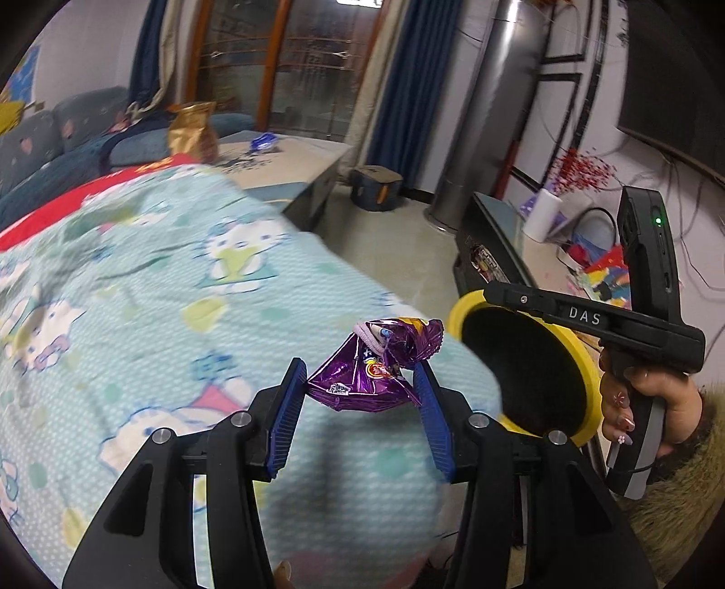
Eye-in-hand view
The spot at pixel column 517, row 288 vs the spot at pixel column 341, row 206: is the first one nearer the camera? True or false? Answer: True.
closest to cam between the spot at pixel column 256, row 303 and the spot at pixel column 396, row 269? Answer: The spot at pixel column 256, row 303.
Please compare the spot at pixel column 269, row 88 and the spot at pixel column 312, row 347 and say which is nearer to the camera. Answer: The spot at pixel column 312, row 347.
Need depth of the spot at pixel column 496, row 397 from the camera. Report lengths in centimetres. Answer: 19.5 cm.
